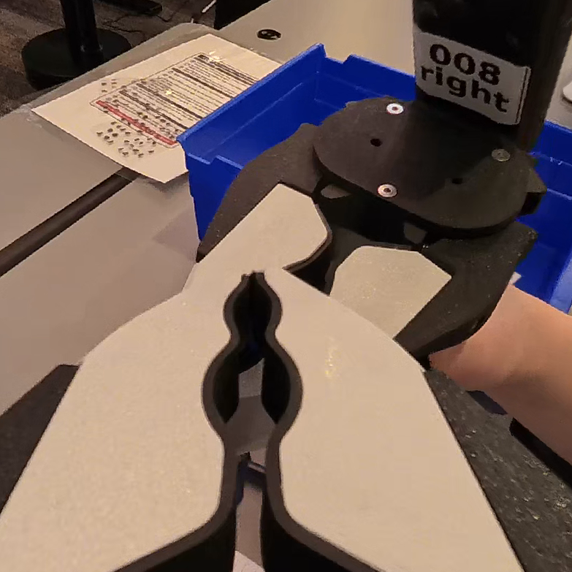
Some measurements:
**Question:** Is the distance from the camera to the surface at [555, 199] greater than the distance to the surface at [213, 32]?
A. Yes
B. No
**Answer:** B. No

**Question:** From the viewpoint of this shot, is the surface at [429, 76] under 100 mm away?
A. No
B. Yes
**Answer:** A. No

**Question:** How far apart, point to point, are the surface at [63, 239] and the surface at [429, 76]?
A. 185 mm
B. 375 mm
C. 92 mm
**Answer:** B. 375 mm

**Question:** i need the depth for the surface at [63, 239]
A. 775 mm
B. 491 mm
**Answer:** B. 491 mm

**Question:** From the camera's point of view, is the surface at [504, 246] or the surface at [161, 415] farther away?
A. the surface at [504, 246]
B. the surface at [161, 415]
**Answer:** A. the surface at [504, 246]

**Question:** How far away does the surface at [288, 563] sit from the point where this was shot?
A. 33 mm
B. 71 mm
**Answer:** B. 71 mm

